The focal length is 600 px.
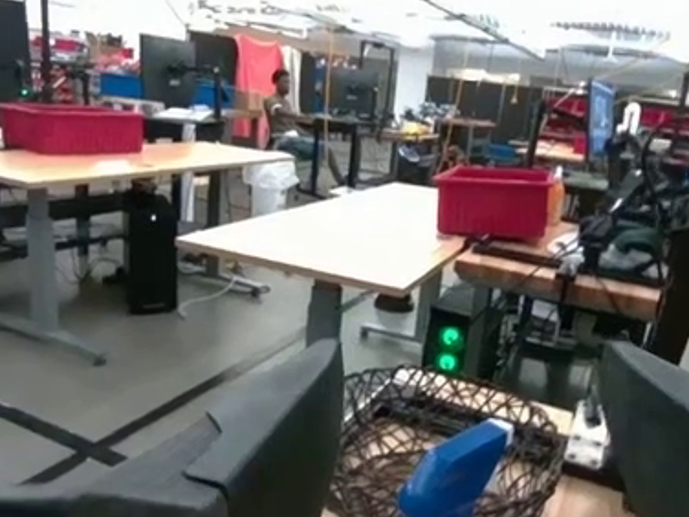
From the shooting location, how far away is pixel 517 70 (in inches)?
206.85

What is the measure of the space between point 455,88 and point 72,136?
3.214 meters

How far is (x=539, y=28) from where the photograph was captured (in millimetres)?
5082

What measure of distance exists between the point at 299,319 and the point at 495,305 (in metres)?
1.673

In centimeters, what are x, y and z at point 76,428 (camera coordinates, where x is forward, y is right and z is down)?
(247.3, -104.2, 66.9)

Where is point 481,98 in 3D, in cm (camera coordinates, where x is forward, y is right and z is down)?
(517.9, 122.0, -142.5)

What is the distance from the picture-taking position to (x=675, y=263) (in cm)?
60.9

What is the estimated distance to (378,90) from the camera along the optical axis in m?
5.386

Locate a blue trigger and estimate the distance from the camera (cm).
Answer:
(449, 483), 35.0 cm

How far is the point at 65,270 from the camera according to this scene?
13.613 feet

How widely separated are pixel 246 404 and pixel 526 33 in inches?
223.76

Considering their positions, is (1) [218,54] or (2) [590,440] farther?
(1) [218,54]

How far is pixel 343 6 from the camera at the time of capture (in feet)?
18.232

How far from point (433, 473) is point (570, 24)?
5.469 metres

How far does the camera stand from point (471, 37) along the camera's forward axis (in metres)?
5.307

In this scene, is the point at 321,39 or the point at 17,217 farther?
the point at 321,39

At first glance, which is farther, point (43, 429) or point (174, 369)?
point (174, 369)

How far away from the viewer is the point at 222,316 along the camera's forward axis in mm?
3783

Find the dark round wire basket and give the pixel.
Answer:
[378, 435]
